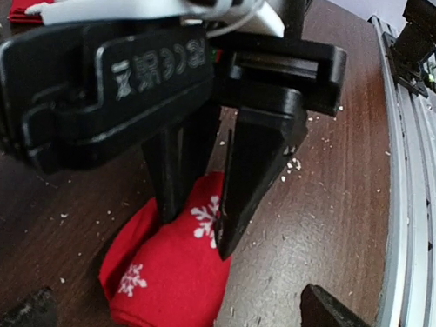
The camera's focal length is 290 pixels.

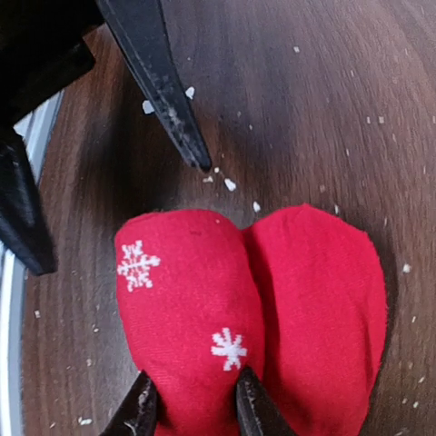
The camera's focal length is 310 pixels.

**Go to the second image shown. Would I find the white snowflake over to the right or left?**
left

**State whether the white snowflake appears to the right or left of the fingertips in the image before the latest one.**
left

